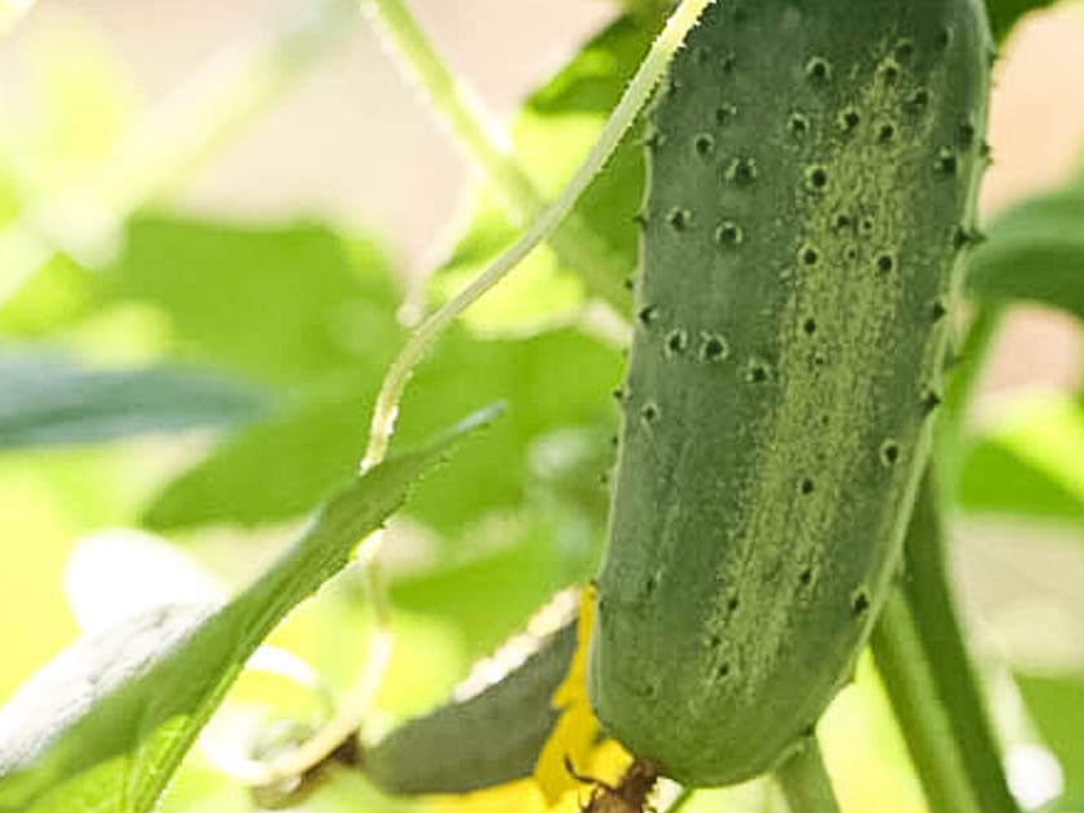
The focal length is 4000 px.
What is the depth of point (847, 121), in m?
0.47
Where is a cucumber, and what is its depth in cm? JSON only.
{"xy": [791, 324], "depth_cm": 46.2}
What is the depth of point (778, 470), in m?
0.46
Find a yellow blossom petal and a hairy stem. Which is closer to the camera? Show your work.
Yellow blossom petal: pixel (571, 717), depth ≈ 51.6 cm
Hairy stem: pixel (653, 69), depth ≈ 45.3 cm
Depths: 45.3 < 51.6
Answer: hairy stem
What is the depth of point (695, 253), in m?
0.47
